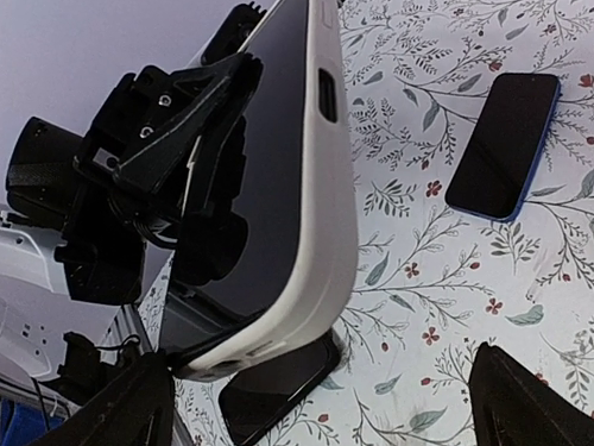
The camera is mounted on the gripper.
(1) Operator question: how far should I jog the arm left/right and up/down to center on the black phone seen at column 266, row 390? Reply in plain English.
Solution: Adjust 5.0 cm to the left and 25.1 cm down.
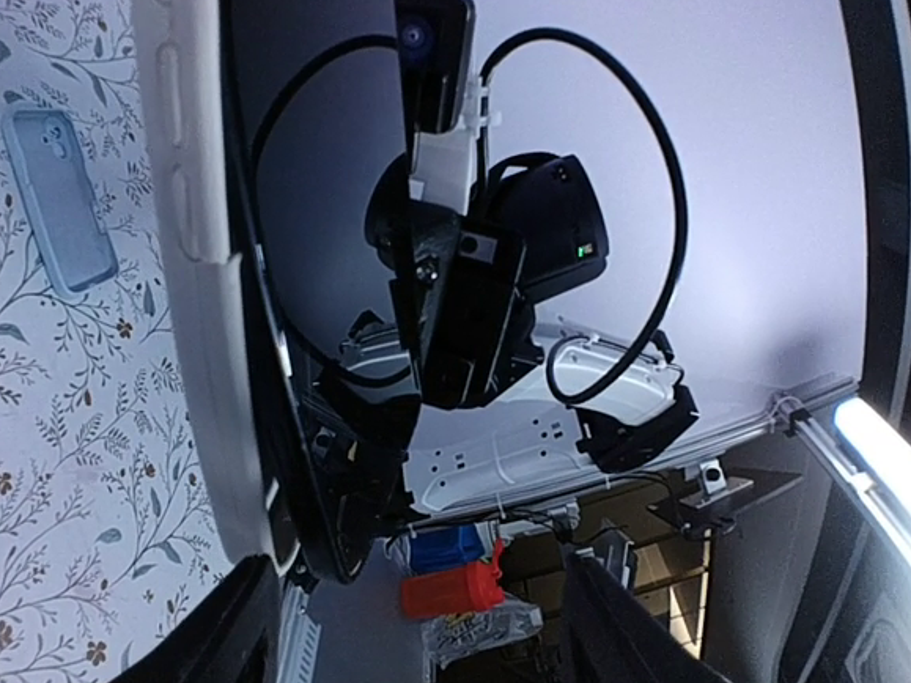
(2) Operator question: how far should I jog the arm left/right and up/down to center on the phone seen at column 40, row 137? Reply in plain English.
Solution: Adjust 28.8 cm to the left and 6.8 cm up.
